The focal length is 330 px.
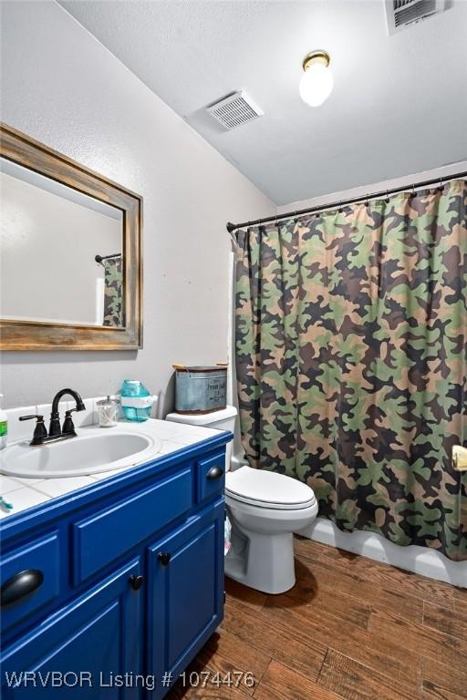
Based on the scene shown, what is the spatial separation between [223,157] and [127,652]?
7.70 ft

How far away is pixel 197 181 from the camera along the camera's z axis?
1898 millimetres

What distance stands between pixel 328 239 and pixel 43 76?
1.50 meters

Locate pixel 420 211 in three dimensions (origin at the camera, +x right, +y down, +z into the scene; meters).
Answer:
(0.97, -0.72, 1.74)

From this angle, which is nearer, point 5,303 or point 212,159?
point 5,303

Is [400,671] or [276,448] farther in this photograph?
[276,448]

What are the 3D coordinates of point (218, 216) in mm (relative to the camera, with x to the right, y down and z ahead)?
(-95, -839, 2096)

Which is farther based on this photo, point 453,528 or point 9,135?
point 453,528

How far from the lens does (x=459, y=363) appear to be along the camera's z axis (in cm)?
163

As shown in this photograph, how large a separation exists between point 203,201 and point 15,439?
61.1 inches

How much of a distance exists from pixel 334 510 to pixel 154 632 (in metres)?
1.32

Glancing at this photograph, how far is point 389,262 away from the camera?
1807 mm

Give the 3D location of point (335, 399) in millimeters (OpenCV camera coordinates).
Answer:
(603, 295, 1978)

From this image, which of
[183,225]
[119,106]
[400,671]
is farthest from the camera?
[183,225]

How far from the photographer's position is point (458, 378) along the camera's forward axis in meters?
1.63

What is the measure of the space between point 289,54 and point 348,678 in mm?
2401

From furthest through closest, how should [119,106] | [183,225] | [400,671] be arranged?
[183,225] → [119,106] → [400,671]

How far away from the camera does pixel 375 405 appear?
6.09 feet

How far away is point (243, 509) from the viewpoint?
1540mm

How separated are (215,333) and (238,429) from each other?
2.32 feet

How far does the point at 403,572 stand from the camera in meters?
1.75

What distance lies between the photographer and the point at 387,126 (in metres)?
1.79

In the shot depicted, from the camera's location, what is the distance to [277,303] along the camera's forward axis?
2152mm
